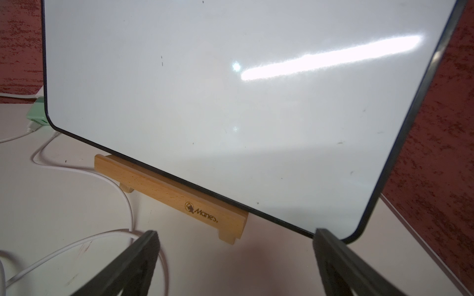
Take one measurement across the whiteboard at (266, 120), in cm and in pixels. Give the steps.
True span ≈ 42.2 cm
Edges: (49, 120), (412, 120)
Span in the image = 412 - 49 = 363 px
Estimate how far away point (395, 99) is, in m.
0.12
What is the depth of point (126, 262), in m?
0.07
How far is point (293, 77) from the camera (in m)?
0.14
